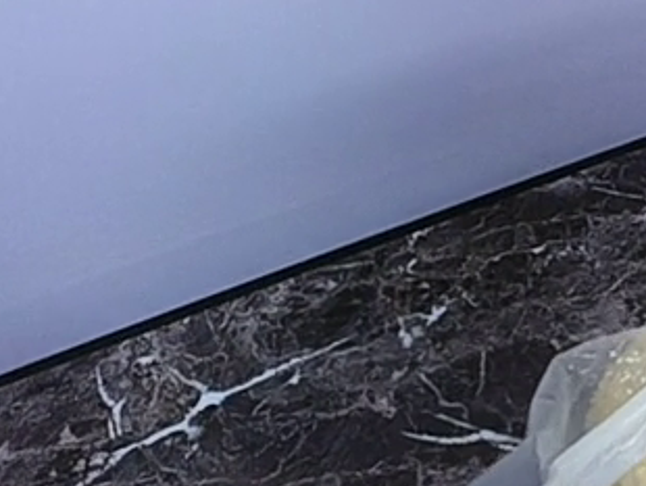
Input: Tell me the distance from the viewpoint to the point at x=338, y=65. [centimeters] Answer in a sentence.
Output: The point at x=338, y=65 lies at roughly 49.1 centimeters from the camera.
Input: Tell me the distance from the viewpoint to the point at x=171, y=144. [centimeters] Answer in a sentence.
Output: The point at x=171, y=144 lies at roughly 48.4 centimeters from the camera.
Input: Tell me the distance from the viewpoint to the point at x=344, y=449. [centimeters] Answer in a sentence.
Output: The point at x=344, y=449 lies at roughly 40.8 centimeters from the camera.
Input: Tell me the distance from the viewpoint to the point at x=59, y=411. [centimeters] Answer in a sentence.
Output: The point at x=59, y=411 lies at roughly 47.4 centimeters from the camera.
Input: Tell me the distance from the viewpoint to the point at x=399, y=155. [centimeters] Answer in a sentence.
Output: The point at x=399, y=155 lies at roughly 54.7 centimeters from the camera.
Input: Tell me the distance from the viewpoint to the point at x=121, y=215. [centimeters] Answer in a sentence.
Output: The point at x=121, y=215 lies at roughly 50.1 centimeters from the camera.
